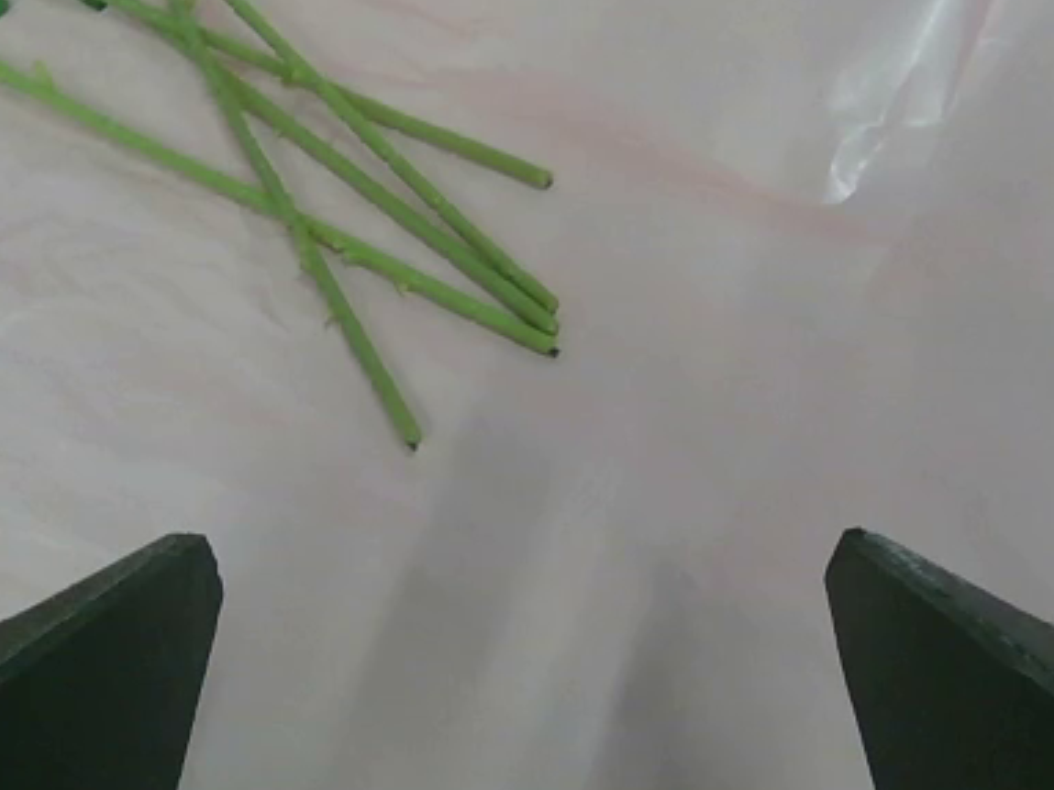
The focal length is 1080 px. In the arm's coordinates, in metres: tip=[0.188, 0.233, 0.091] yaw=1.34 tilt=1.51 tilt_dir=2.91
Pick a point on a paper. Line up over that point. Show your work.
Paper: pixel (945, 240)
Where the gripper would land: (539, 762)
Gap right in the image ~ 0.109 m
Gap up in the image ~ 0.139 m
Image right, in the arm's axes = (cos(yaw), sin(yaw)) = (cos(1.34), sin(1.34)) = (0.229, 0.973)
Image up, in the arm's axes = (-sin(yaw), cos(yaw)) = (-0.973, 0.229)
Move = gap right * image right + gap up * image up = 0.109 * (0.229, 0.973) + 0.139 * (-0.973, 0.229) = (-0.110, 0.138) m
Goal = tip + move = (0.188, 0.233) + (-0.110, 0.138) = (0.078, 0.371) m
Length of the move = sqrt((-0.110)**2 + 0.138**2) = 0.176 m
Already lined up (within 0.02 m)? 0.176 >= 0.02, so no
